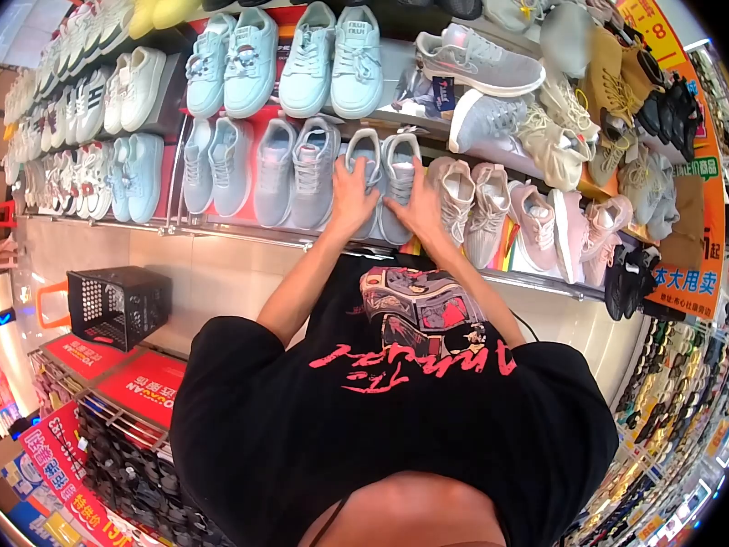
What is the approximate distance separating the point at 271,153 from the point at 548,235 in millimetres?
637

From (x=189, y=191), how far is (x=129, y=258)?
146.3cm

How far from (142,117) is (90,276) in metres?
1.130

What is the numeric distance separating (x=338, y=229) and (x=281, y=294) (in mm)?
144

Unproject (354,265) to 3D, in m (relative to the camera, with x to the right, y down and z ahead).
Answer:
(-0.018, -0.015, 0.522)

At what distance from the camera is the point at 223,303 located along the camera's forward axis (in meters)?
1.618

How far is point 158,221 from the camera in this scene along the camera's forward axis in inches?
23.78

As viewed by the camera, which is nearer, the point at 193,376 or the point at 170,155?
the point at 193,376

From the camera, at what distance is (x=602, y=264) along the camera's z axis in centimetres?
58.6

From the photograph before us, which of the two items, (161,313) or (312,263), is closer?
(312,263)

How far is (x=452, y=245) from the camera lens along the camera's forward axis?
1.540 ft

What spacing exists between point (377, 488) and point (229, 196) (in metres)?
0.605

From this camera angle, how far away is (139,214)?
0.564 meters

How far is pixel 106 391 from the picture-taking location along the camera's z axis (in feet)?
2.799

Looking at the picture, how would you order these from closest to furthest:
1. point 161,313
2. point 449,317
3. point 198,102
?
point 449,317
point 198,102
point 161,313

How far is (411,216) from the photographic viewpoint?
0.500m

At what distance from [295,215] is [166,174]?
1.306ft

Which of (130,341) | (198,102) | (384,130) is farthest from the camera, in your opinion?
(130,341)

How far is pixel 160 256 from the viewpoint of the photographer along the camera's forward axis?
1.446 m

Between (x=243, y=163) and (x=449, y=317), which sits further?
(x=243, y=163)

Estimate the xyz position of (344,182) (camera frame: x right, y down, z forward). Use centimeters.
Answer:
(-3.5, -16.2, 48.0)

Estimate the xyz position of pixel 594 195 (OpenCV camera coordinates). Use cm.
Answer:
(62.0, -20.6, 53.7)

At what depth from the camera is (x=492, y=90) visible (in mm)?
370
